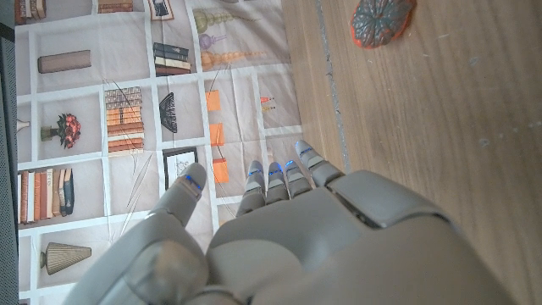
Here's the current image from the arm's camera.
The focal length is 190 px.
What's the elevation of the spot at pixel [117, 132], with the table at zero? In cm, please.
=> Its height is 52.8 cm.
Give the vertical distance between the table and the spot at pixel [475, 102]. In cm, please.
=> Its height is 0.0 cm.
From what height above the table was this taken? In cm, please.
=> It's 13.0 cm up.
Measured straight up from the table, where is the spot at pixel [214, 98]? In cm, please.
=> Its height is 24.1 cm.
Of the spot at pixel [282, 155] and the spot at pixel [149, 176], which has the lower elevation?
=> It's the spot at pixel [282, 155].
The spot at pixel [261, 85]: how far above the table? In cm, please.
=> Its height is 10.0 cm.
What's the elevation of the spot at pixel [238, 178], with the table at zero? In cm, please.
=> It's 20.6 cm up.
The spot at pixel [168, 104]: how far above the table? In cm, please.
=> Its height is 37.6 cm.
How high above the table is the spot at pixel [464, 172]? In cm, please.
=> It's 0.0 cm up.
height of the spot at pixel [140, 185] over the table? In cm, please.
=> Its height is 47.5 cm.
